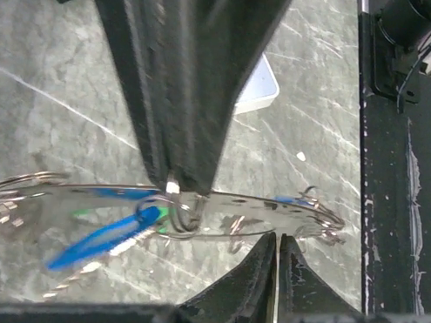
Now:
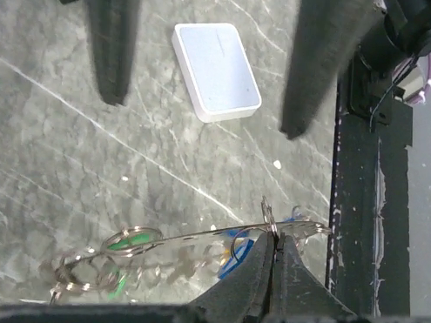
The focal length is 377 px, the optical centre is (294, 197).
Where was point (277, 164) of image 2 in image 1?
[300, 156]
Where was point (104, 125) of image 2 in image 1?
[113, 130]
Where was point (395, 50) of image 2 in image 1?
[420, 20]
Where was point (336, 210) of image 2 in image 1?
[367, 200]
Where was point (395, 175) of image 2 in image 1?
[429, 157]
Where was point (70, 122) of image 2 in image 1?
[78, 129]
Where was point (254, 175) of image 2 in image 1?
[277, 170]
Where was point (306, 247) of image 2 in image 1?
[339, 243]
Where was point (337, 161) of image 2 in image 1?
[365, 147]
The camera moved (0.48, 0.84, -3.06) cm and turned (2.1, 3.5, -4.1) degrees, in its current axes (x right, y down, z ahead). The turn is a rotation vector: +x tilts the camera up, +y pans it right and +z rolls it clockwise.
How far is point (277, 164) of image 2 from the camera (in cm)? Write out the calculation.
Same point in image 1: (300, 156)
Lens distortion: small
Without the rotation = (300, 156) rotated by (-2.1, -3.5, 4.1) degrees = (279, 170)
Parallax in y = 170 - 164 = 6 px, too small to triangulate
Depth by eye ≈ 42.8 cm
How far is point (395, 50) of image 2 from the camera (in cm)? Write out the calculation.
Same point in image 1: (420, 20)
Lens distortion: small
Without the rotation = (420, 20) rotated by (-2.1, -3.5, 4.1) degrees = (404, 48)
Parallax in x = 404 - 395 = 9 px, too small to triangulate
Depth by eye ≈ 47.4 cm
